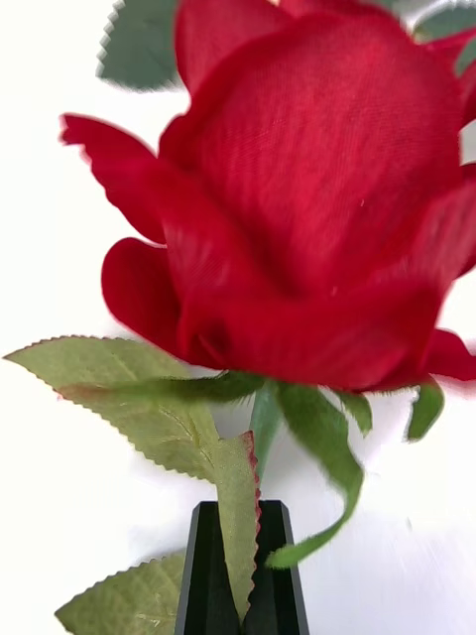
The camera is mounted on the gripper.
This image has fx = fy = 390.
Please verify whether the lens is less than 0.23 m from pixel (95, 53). Yes.
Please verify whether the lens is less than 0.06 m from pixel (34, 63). No.
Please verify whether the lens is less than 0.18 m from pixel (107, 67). Yes.
